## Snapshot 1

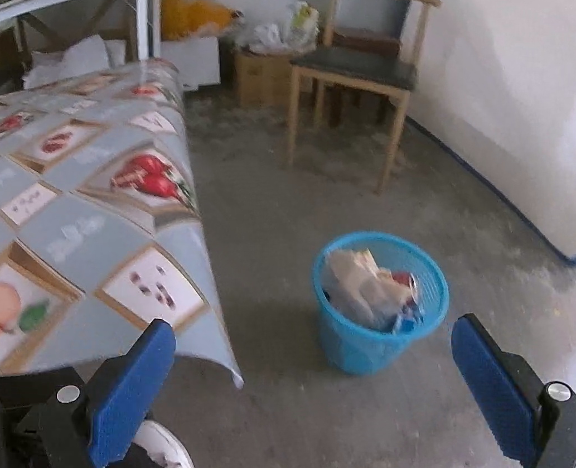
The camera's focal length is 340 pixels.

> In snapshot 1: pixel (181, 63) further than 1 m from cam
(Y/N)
Y
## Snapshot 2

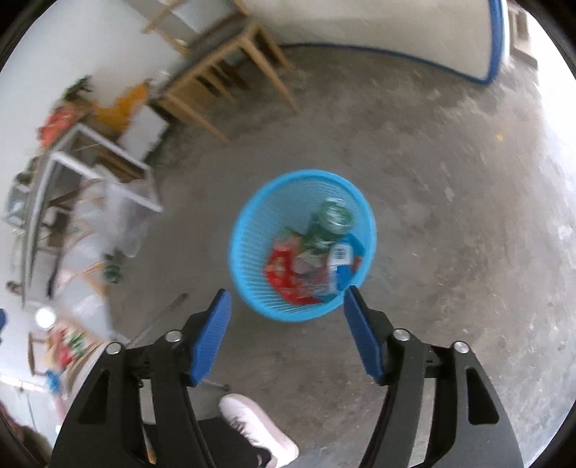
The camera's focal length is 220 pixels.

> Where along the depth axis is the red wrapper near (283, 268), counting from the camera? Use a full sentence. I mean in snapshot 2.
The camera's distance to the red wrapper near (283, 268) comes out to 0.434 m.
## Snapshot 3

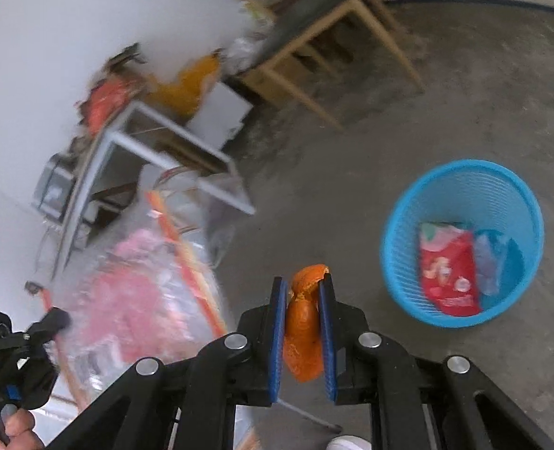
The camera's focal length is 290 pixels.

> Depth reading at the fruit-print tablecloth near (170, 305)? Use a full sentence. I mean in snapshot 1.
Looking through the camera, the fruit-print tablecloth near (170, 305) is about 0.214 m away.
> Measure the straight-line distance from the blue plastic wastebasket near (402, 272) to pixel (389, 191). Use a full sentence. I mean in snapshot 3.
The segment joining the blue plastic wastebasket near (402, 272) and pixel (389, 191) has a length of 0.365 m.
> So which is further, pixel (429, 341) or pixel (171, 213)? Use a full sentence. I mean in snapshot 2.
From the camera's viewpoint, the farther of pixel (429, 341) and pixel (171, 213) is pixel (171, 213).
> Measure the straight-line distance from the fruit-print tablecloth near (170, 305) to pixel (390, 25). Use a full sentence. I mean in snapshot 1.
Measured point to point, the fruit-print tablecloth near (170, 305) and pixel (390, 25) are 2.062 m apart.
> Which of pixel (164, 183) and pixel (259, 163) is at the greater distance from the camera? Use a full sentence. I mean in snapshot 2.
Out of pixel (164, 183) and pixel (259, 163), the one further from the camera is pixel (164, 183).
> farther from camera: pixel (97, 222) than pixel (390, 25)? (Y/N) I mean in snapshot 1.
N
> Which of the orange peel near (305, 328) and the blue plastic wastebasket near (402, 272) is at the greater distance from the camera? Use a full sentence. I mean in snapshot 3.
Given the orange peel near (305, 328) and the blue plastic wastebasket near (402, 272), the farther one from the lens is the blue plastic wastebasket.
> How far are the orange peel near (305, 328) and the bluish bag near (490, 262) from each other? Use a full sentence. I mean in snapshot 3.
The direct distance between the orange peel near (305, 328) and the bluish bag near (490, 262) works out to 0.485 m.
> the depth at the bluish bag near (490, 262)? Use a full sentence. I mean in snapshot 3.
The bluish bag near (490, 262) is at a depth of 0.419 m.
